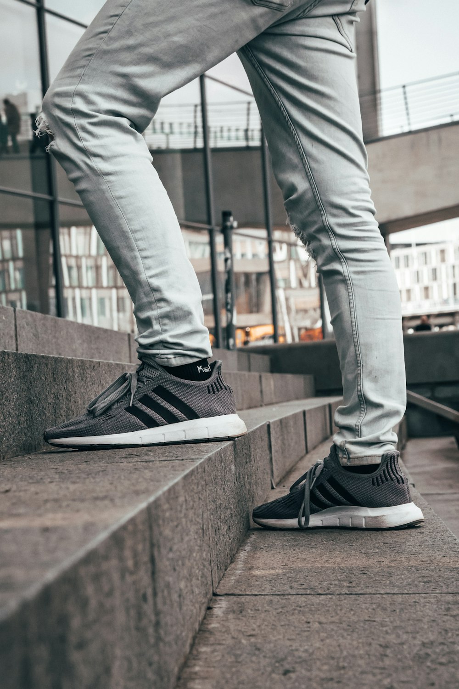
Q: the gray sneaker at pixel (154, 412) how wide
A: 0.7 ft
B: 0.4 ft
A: B
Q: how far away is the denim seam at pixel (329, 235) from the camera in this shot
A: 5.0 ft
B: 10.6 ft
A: A
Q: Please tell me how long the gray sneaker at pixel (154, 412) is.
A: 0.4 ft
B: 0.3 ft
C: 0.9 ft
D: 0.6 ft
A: C
